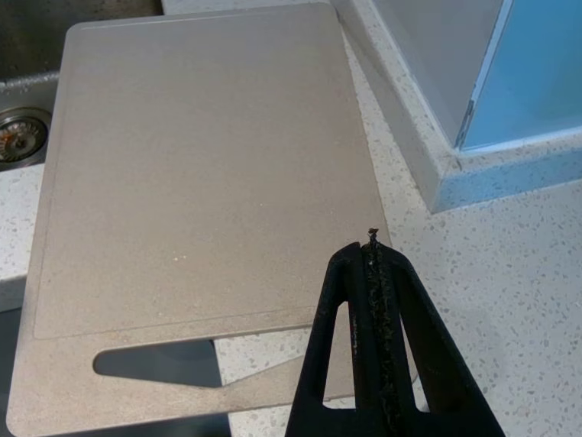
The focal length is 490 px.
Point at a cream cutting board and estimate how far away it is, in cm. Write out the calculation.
Location: (208, 188)
Edges: (34, 232), (380, 203)
Span in pixels = sqrt((380 - 34)^2 + (232 - 203)^2) = 347 px
Real span: about 25.0 cm
Depth = focal length * real span / span in pixels = 490 * 25.0 / 347 = 35.3 cm
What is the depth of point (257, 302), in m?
0.317
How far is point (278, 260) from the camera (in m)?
0.331
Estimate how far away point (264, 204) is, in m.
0.351
